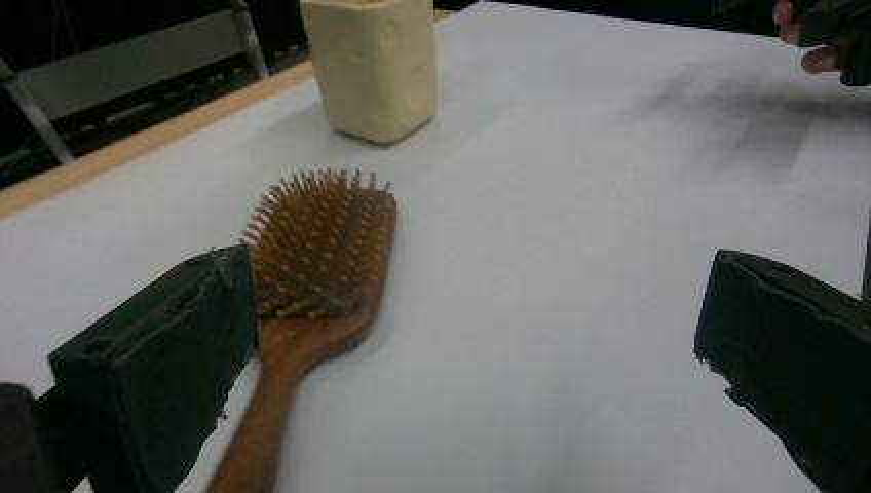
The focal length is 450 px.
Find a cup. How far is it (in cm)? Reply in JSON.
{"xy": [370, 35], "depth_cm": 31.6}
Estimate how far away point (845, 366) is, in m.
0.06
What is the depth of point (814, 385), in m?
0.07
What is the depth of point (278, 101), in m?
0.46
